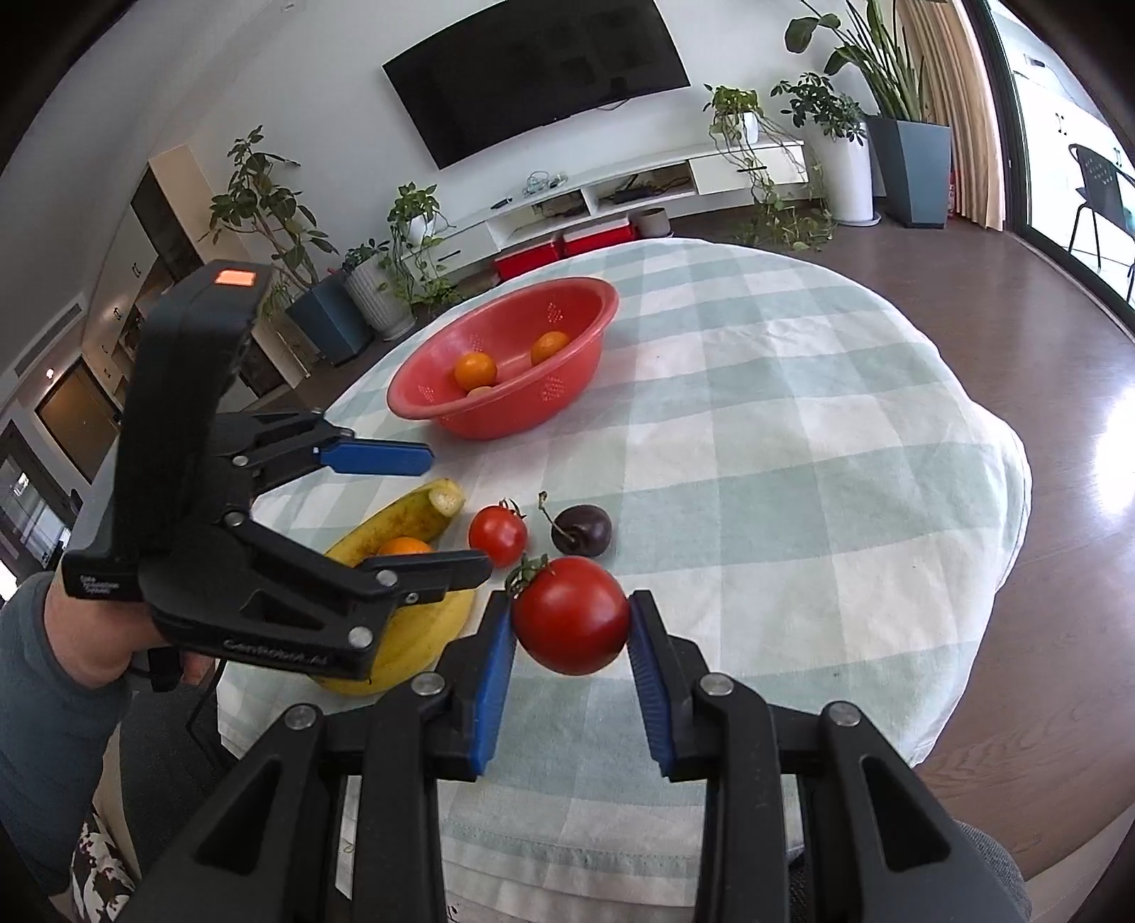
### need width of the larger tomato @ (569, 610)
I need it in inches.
1.2 in

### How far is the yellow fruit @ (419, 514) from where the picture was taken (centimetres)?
24.5 cm

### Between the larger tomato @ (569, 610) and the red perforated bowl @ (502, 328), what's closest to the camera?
the larger tomato

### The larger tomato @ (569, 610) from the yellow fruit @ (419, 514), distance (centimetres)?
16.7 cm

